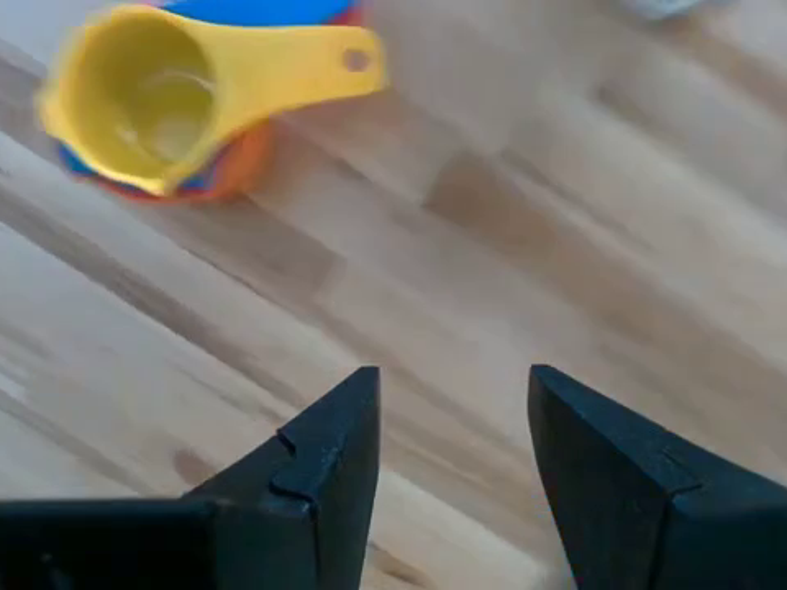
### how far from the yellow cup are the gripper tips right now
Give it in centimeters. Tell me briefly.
22.3 centimeters from the fingertips.

